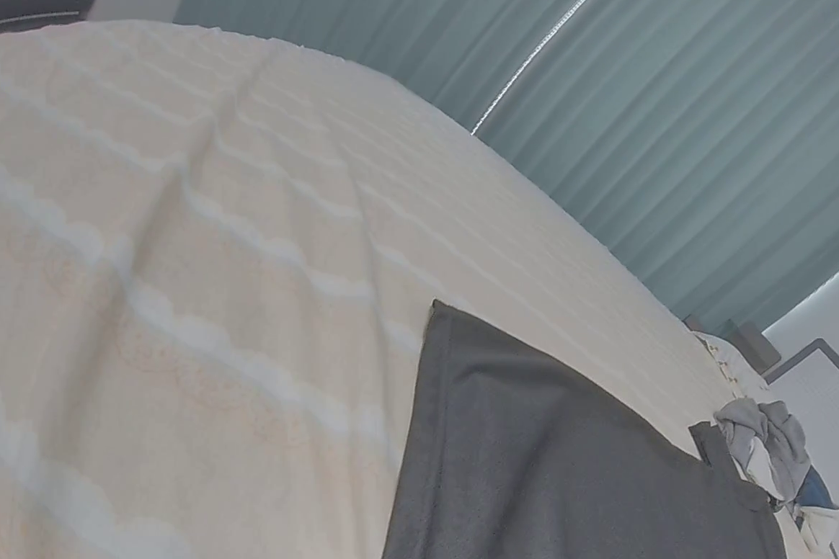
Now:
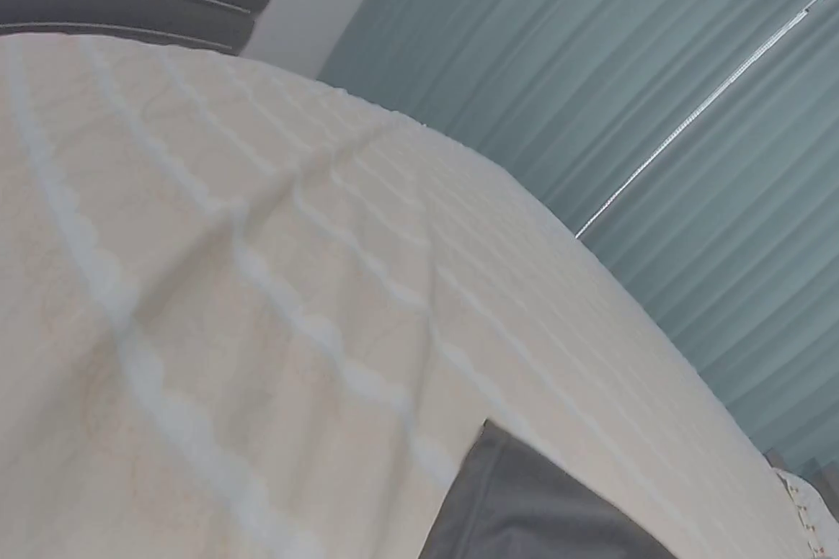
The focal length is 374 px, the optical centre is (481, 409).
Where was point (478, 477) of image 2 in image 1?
[439, 342]
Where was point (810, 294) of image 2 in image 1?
[711, 166]
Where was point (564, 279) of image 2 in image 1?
[469, 177]
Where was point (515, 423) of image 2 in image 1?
[457, 302]
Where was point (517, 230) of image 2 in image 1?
[416, 136]
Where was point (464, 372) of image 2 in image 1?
[405, 266]
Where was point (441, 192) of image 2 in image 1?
[338, 112]
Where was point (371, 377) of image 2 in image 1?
[335, 279]
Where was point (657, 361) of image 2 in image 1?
[568, 242]
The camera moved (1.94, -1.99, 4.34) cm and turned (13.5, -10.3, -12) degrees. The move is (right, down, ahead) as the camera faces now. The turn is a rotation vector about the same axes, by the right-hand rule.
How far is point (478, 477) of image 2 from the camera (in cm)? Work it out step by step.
Same point in image 1: (439, 342)
Lens distortion: small
Corrected for the turn = (439, 342) rotated by (-13.5, 10.3, 12) degrees = (512, 430)
Shift in y = 430 − 477 = -47 px
Pixels from centre = 430 − 409 = 21 px
Depth = (focal length × move down − pixels from centre × move ahead) / shift = (374 × (-1.99) − 21 × 4.34) / (-47) = (-744.26 − 91.14) / (-47) = -835.4 / (-47) = 17.8 cm
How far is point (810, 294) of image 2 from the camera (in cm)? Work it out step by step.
Same point in image 1: (711, 166)
Lens distortion: too large to triangulate
Depth ≈ 118.4 cm
